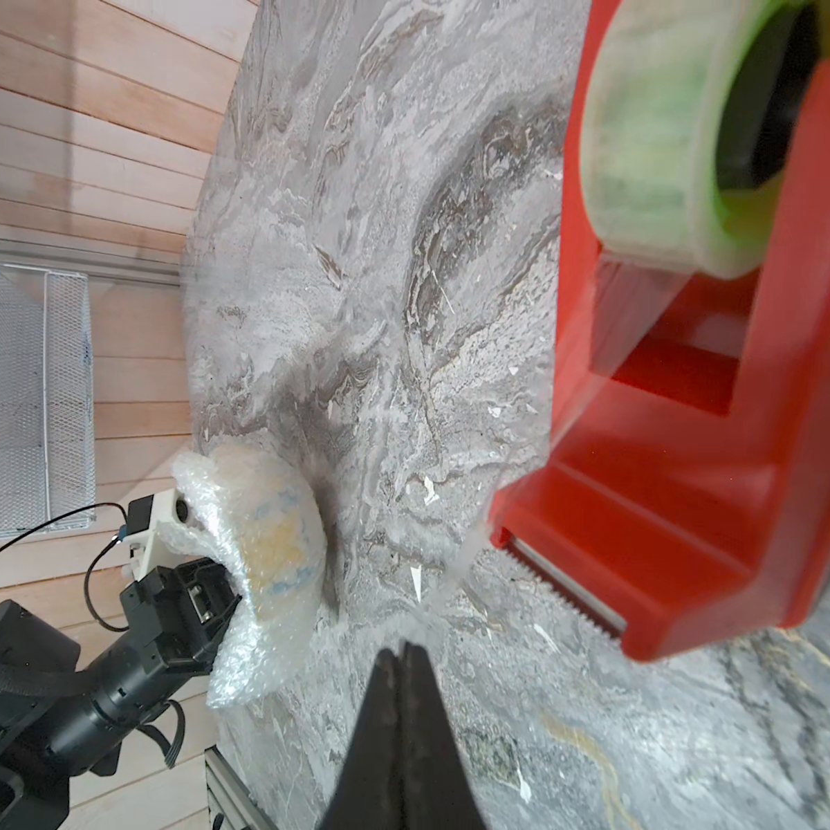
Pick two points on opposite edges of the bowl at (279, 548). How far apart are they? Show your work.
Real span: about 15.1 cm
Edges: (208, 452), (290, 681)
Apparent span = sqrt((290 - 208)^2 + (681 - 452)^2) = 243 px
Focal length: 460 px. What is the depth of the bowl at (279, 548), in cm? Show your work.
Depth = focal length * real span / apparent span = 460 * 15.1 / 243 = 28.6 cm
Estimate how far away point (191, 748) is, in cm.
69.2
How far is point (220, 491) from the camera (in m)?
0.27
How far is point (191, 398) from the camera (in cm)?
73.9
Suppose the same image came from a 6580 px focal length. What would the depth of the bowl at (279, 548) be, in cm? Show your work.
Depth = focal length * real span / apparent span = 6580 * 15.1 / 243 = 408.9 cm
